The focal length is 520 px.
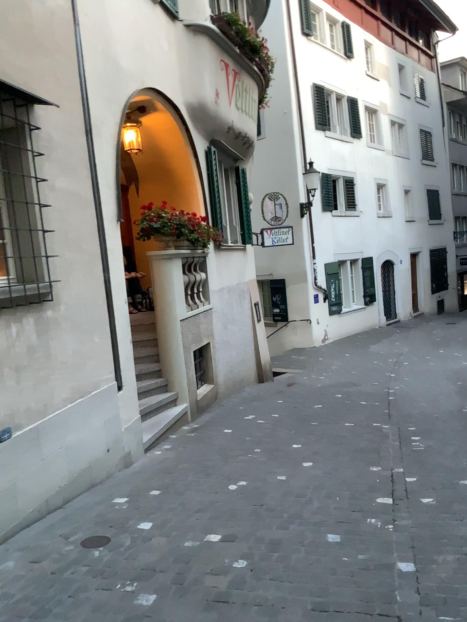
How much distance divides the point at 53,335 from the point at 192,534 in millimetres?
1761

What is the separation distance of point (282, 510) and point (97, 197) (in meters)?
3.14

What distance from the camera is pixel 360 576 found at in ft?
8.95

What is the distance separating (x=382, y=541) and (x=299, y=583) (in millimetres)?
707

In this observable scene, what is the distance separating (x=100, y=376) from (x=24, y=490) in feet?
4.35

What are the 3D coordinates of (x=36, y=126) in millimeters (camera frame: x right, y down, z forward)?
(-1478, -1342, 3910)

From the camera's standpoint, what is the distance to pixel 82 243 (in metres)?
4.48

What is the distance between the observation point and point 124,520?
139 inches

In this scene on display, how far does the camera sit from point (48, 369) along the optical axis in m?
3.84

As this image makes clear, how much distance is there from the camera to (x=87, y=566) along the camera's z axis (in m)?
2.91

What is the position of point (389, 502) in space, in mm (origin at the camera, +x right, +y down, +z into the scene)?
(1127, 1430, 3727)

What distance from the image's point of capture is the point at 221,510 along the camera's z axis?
3.66 metres

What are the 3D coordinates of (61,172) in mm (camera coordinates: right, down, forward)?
(-1387, -1065, 4191)

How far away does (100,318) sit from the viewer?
4.72 meters

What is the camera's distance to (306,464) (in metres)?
4.71

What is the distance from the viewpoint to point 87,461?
14.1ft

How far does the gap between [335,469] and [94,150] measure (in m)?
3.59

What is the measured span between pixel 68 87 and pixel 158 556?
3.63m
